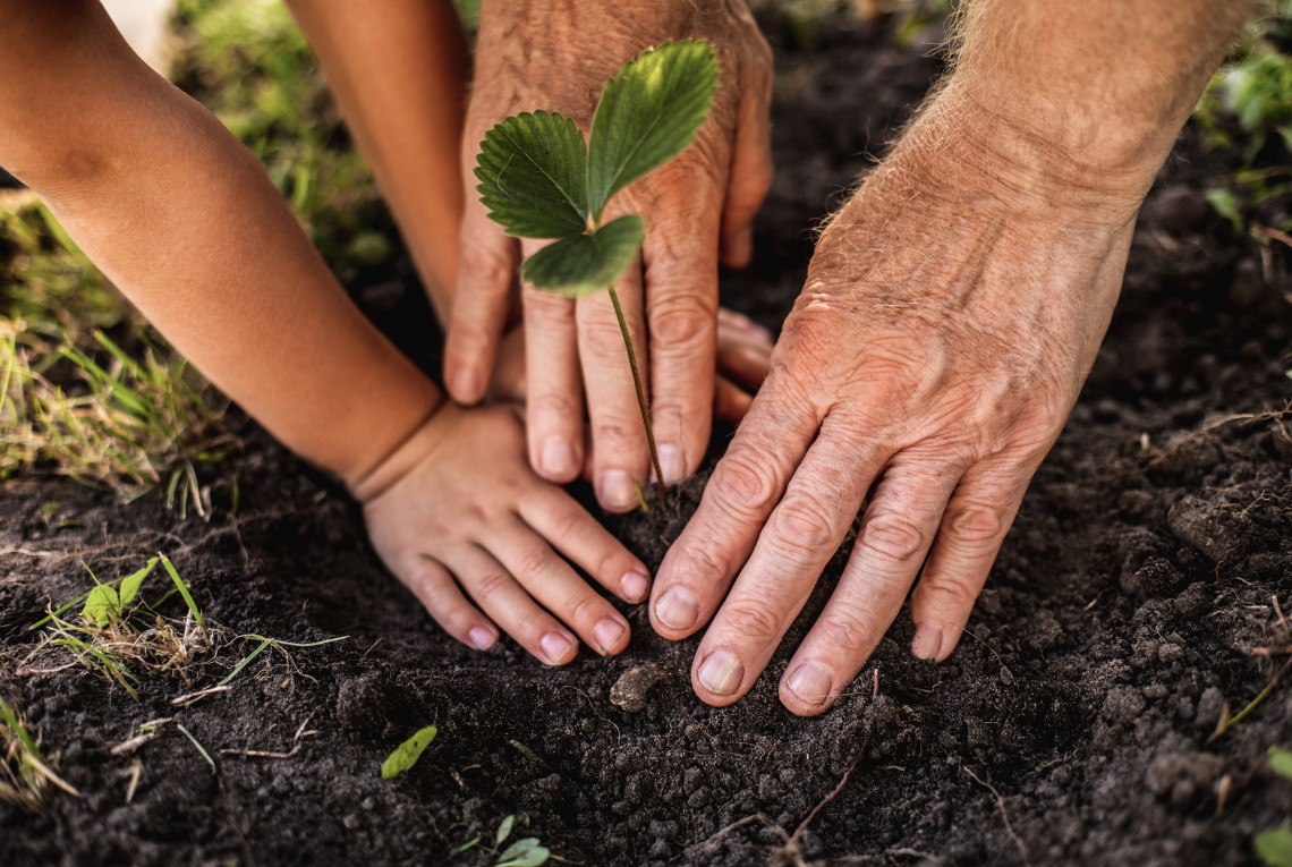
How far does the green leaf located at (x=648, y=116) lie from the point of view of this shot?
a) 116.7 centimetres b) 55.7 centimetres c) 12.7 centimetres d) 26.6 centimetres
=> d) 26.6 centimetres
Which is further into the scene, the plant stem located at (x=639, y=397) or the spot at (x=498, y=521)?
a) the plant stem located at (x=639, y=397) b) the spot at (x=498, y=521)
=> b) the spot at (x=498, y=521)
